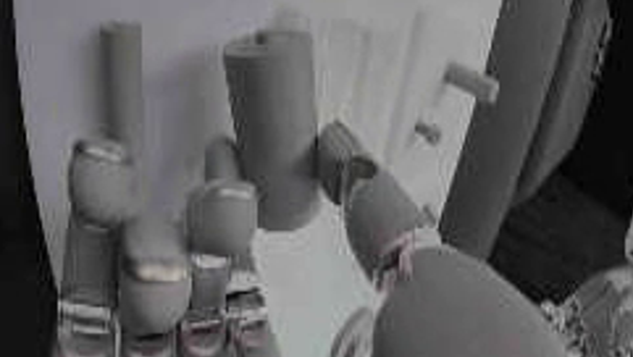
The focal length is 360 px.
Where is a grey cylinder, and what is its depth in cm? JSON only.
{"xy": [269, 72], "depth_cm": 11.9}
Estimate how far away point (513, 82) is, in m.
0.423
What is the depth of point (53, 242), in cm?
12.6
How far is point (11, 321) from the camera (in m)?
0.124
